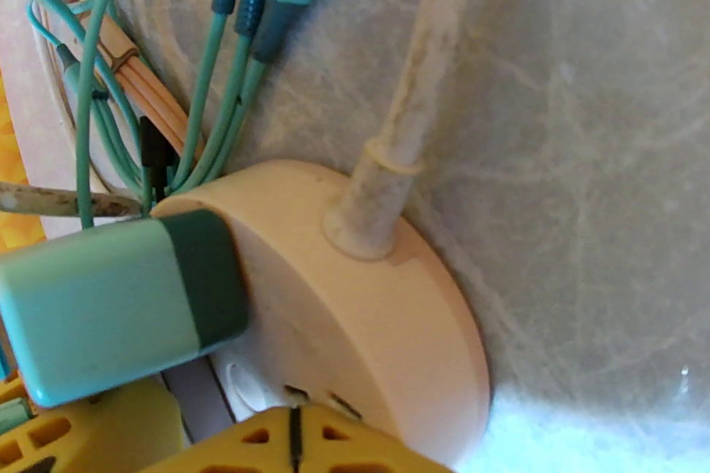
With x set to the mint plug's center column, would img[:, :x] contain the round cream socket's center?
no
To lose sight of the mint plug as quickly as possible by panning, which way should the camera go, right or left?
right
